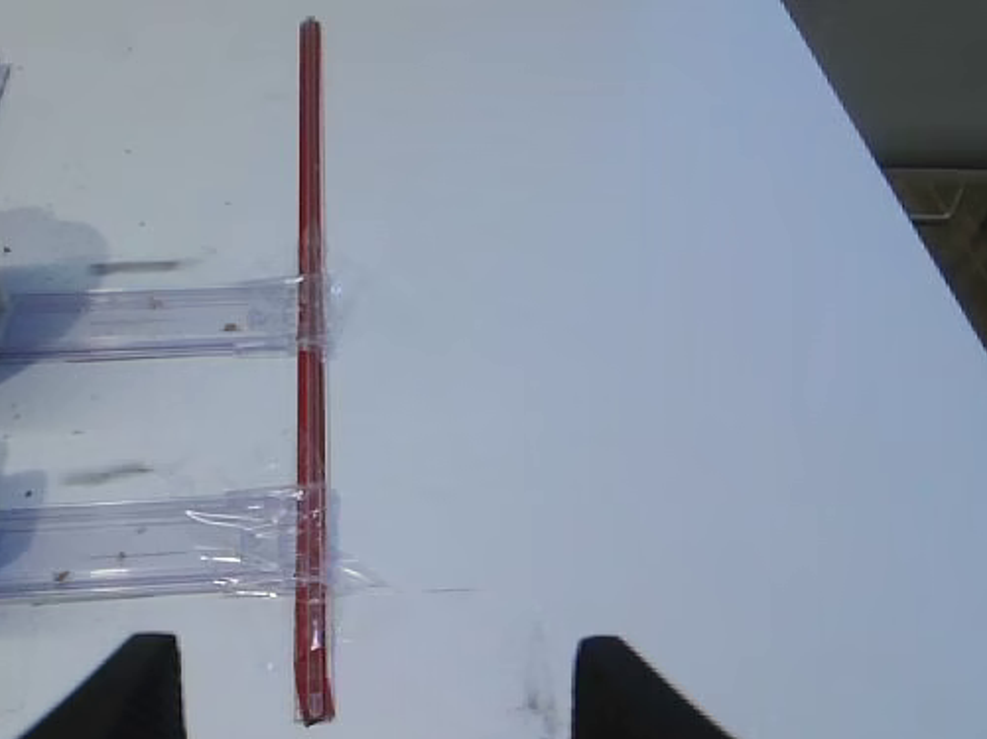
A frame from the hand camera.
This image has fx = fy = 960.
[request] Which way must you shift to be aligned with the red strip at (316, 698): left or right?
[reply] Left
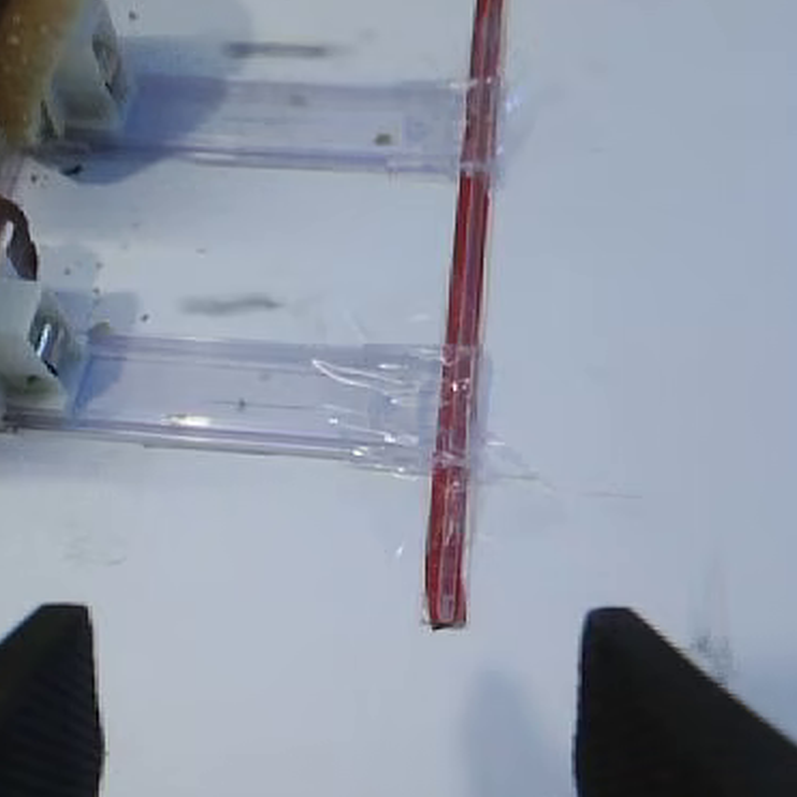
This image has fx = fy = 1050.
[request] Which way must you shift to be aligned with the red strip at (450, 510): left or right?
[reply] Right
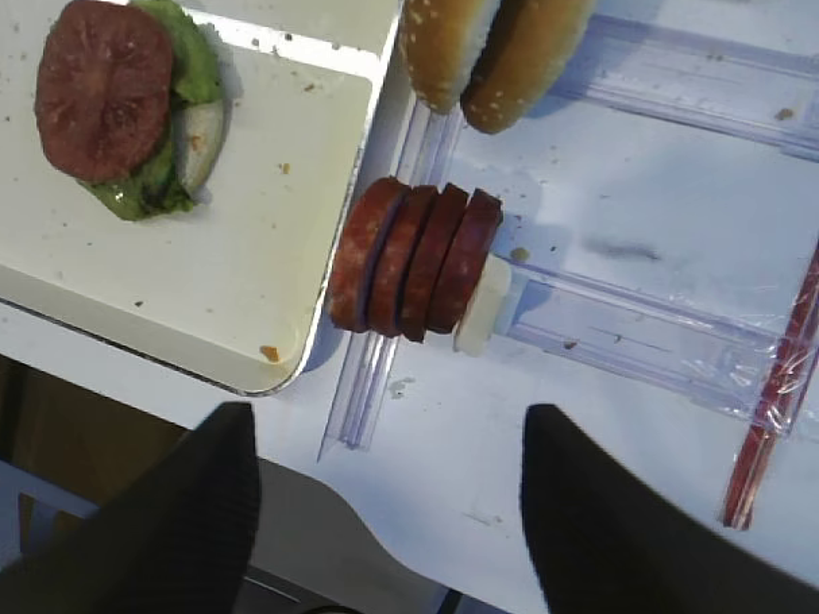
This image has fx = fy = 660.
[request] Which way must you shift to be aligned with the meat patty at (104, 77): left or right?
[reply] Left
